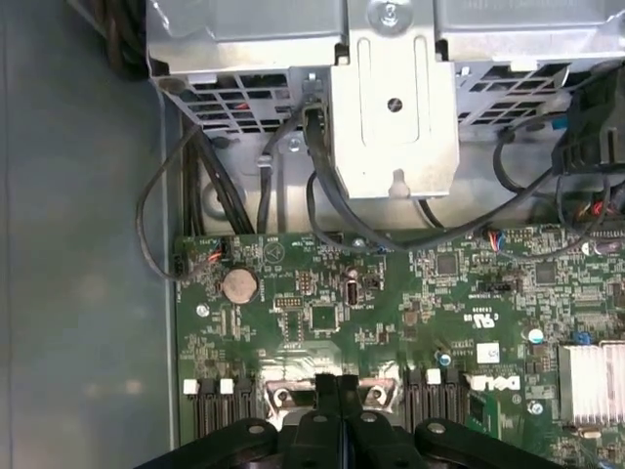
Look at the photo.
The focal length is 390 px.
Need depth of the surface at (354, 448) from the camera.
=> 102 mm
Check whether the distance from the camera to the surface at (322, 215) exceeds 100 mm. Write 1 for yes and 0 for no.
=> 1
Compare the surface at (377, 450) with the surface at (187, 397): which one is closer to the camera?
=> the surface at (377, 450)
what is distance of the surface at (248, 136) to the camera
=> 242 mm
